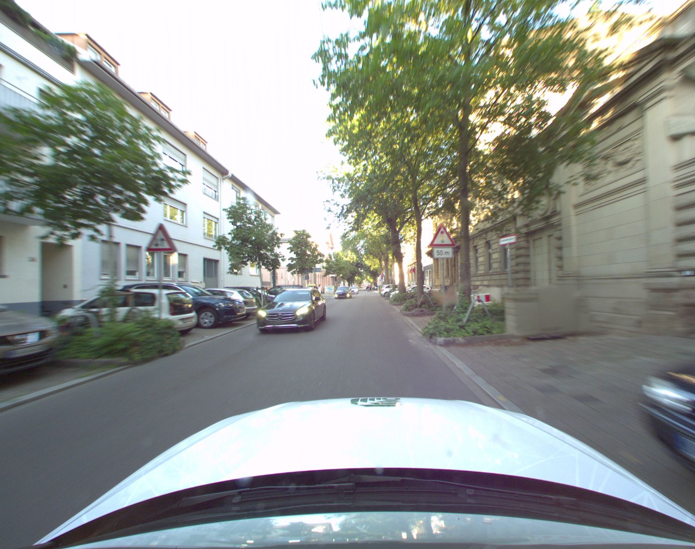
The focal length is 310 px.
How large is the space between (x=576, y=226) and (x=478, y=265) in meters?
10.8

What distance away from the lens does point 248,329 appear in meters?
11.8

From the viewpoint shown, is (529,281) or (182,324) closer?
(182,324)

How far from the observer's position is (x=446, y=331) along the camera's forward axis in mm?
7780

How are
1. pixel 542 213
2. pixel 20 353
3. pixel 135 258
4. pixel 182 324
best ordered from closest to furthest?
pixel 20 353 < pixel 182 324 < pixel 542 213 < pixel 135 258

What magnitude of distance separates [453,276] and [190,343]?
25.0 metres

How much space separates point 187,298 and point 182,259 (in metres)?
11.5

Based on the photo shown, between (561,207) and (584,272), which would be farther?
(561,207)

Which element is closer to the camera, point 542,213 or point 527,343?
point 527,343

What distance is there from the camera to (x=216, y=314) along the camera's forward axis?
464 inches

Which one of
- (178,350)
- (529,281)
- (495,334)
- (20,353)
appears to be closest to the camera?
(20,353)

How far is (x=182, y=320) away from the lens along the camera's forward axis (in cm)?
977

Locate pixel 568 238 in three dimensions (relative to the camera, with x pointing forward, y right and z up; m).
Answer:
(11.51, 8.75, 1.38)

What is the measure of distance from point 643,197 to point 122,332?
1388 centimetres

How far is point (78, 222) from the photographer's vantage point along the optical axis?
721cm

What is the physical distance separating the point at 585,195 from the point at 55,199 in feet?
50.6

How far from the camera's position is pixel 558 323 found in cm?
721

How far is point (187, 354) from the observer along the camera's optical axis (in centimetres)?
764

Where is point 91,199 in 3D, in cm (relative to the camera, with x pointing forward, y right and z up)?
(741, -566, 165)

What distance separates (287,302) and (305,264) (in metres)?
18.8

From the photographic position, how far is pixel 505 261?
18256 millimetres

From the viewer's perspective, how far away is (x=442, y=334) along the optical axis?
7528mm

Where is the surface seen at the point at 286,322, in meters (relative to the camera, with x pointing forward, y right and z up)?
(10.17, -1.92, -1.55)
